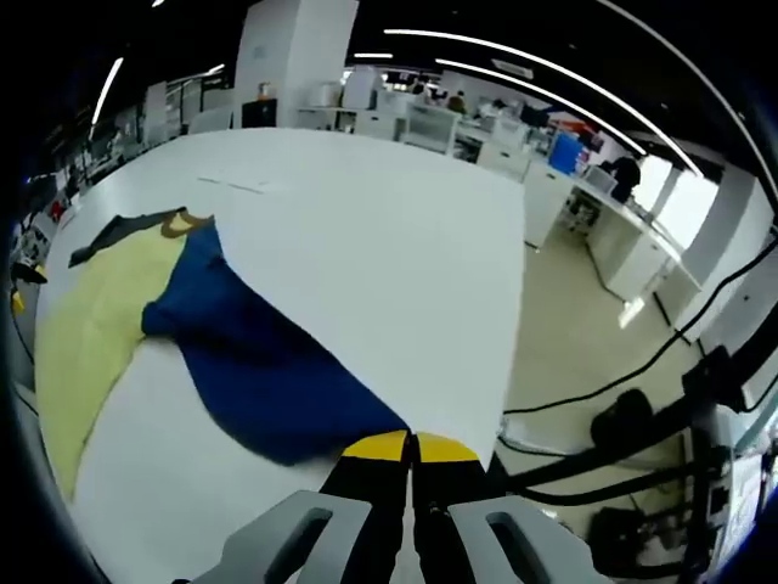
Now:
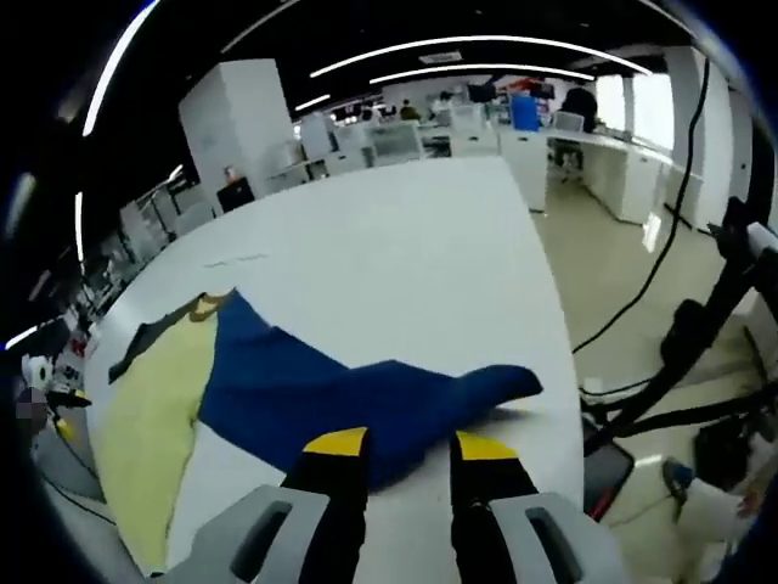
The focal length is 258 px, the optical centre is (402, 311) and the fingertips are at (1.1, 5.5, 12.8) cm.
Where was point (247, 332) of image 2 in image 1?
[207, 268]
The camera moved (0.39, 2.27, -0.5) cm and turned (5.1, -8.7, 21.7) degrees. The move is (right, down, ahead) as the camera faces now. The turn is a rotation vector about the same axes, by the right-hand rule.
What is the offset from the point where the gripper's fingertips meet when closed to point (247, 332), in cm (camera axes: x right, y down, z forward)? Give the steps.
In image 1: (207, 268)
Lens distortion: too large to triangulate
Depth by eye ~ 26.0 cm
Right of the camera ~ -18.0 cm
Down from the camera ~ 2.5 cm
From the fingertips = (right, down, depth) - fingertips = (-18.0, 2.5, 26.0) - (1.1, 5.5, 12.8) = (-19.1, -3.0, 13.2) cm
Between the fingers? no
